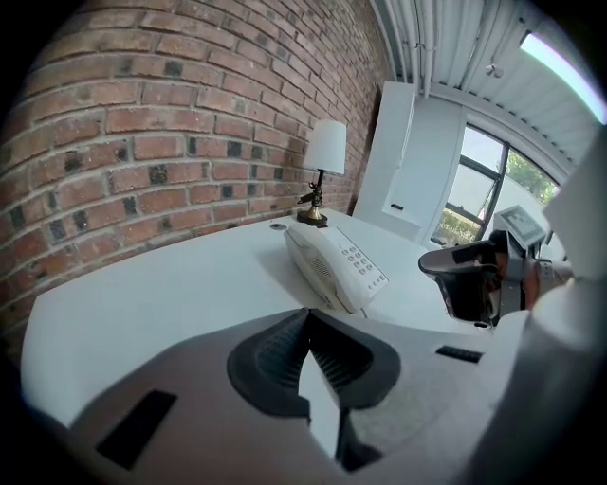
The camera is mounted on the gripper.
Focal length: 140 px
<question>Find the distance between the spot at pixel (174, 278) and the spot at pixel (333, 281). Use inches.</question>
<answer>That's roughly 11.3 inches.</answer>
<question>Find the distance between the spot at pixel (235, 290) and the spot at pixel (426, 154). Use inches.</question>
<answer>That's roughly 102.4 inches.</answer>
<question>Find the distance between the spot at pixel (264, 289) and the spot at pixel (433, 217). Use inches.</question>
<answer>That's roughly 98.6 inches.</answer>
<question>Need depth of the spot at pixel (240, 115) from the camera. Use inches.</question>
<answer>Maybe 11.1 inches.</answer>
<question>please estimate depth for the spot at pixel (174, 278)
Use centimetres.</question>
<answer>Depth: 20.8 centimetres.</answer>
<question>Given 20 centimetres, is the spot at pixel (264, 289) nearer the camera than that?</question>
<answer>No</answer>
